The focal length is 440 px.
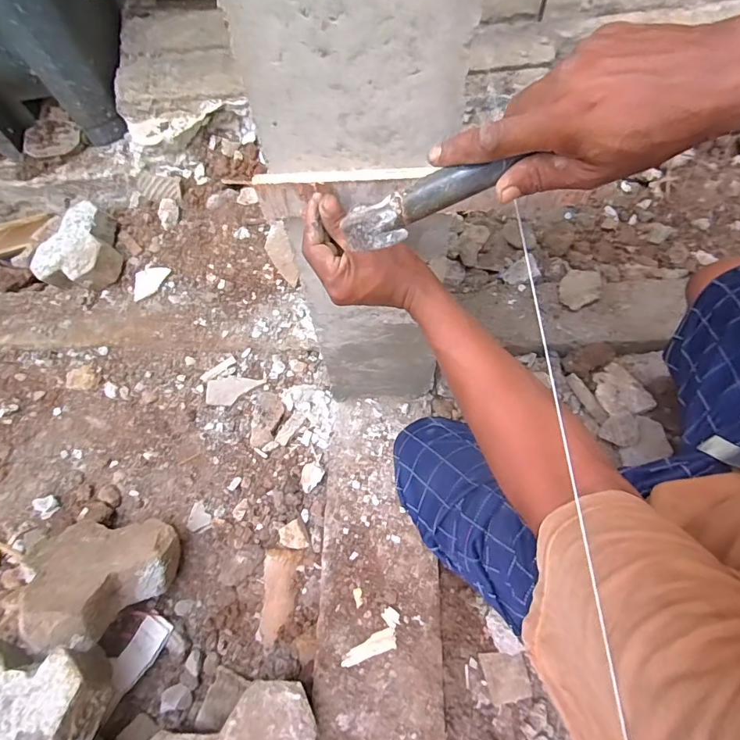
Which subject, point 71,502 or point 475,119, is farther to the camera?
point 475,119

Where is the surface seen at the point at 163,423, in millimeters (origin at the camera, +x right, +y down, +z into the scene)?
(-386, 100, 833)

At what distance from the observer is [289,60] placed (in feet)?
1.081

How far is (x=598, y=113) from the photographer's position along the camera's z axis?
246 millimetres

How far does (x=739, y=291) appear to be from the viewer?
0.539m

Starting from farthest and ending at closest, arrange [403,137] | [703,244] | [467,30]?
[703,244] > [403,137] > [467,30]

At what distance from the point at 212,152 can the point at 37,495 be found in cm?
82.5

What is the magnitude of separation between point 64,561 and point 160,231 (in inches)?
28.41

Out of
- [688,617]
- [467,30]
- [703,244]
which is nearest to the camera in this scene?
[688,617]

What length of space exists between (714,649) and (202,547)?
2.234ft

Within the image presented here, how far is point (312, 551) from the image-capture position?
685 mm

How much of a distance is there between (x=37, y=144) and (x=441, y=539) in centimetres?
134.7

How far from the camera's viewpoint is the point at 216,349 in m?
0.904

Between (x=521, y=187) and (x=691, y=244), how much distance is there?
0.853 metres

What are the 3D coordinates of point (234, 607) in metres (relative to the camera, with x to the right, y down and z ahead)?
(-0.202, 0.353, 0.662)

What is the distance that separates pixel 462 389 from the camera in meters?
0.371

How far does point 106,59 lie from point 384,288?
1075 mm

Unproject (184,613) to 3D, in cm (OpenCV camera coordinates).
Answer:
(-27.4, 36.1, 66.0)

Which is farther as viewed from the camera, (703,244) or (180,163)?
(180,163)

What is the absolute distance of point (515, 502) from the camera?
1.127ft

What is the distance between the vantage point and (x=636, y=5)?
3.302ft

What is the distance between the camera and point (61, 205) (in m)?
1.148

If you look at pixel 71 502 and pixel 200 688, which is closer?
pixel 200 688
